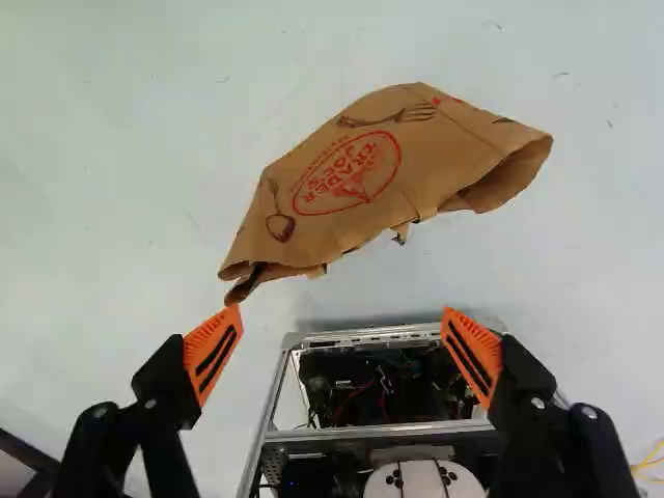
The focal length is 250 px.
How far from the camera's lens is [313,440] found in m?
0.402

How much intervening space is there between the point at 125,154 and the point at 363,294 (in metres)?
0.625

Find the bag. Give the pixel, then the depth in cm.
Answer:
[363, 171], 33.0 cm

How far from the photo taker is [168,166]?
0.528 meters

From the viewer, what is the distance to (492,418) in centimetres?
11.9

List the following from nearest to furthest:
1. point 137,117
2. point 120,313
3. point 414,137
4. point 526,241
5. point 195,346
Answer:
point 195,346
point 414,137
point 137,117
point 526,241
point 120,313

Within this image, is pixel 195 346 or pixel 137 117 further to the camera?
pixel 137 117

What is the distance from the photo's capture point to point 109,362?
758 mm

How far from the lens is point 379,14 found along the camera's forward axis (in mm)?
419

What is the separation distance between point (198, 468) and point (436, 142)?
1.406 metres

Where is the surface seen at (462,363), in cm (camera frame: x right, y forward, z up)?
(7.3, 15.0, -6.4)

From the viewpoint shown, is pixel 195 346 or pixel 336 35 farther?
pixel 336 35

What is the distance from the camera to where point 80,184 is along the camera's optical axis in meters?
0.542

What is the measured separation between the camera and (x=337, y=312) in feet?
2.262

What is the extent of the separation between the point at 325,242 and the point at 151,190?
50.0cm

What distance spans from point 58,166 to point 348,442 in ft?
2.696

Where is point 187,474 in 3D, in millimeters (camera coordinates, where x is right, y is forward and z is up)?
(-51, 81, -72)

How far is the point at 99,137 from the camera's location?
50.4cm
